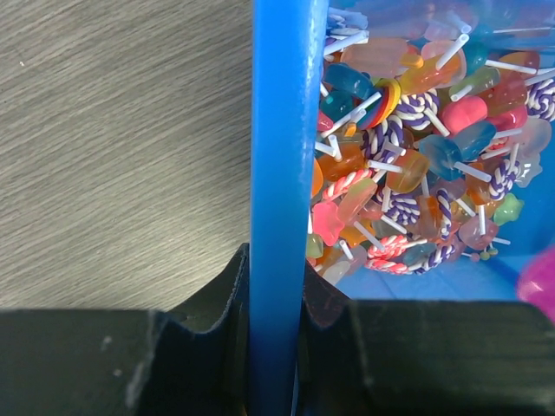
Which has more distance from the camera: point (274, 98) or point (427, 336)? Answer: point (274, 98)
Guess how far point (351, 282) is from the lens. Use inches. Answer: 7.7
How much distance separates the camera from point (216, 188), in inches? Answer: 7.5
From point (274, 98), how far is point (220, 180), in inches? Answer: 5.2
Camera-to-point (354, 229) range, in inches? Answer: 7.0
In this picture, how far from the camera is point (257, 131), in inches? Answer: 2.5
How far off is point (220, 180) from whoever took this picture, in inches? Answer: 7.5
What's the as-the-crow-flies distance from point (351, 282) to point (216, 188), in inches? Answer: 3.7
